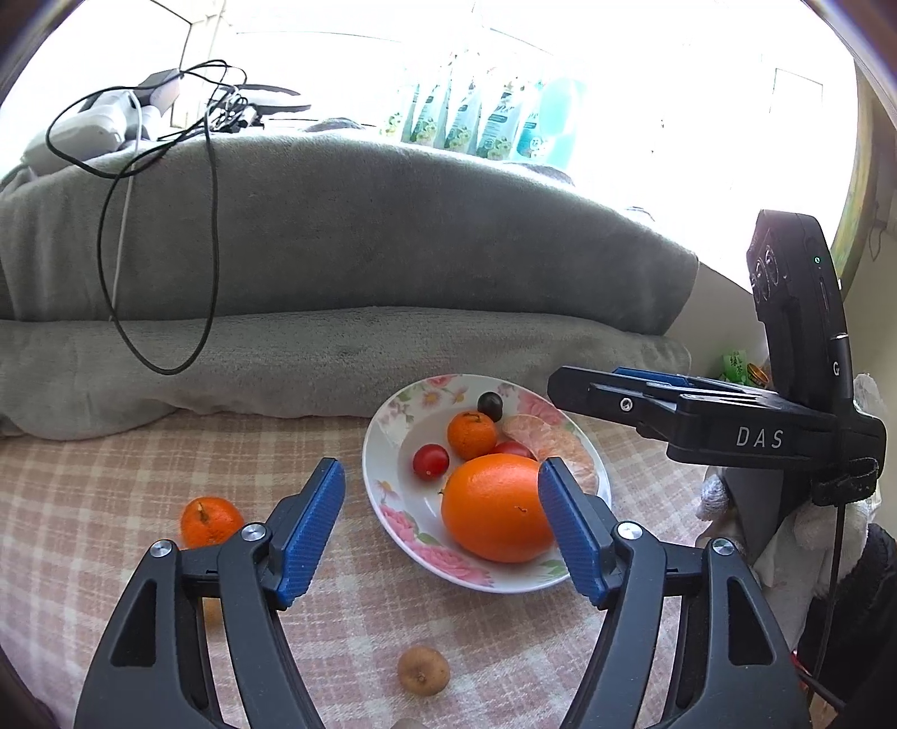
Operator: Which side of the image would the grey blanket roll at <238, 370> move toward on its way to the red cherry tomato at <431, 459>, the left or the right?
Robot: right
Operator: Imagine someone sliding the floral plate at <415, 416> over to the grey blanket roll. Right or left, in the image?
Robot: left
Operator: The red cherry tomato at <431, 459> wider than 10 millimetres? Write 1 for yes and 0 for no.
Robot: 1
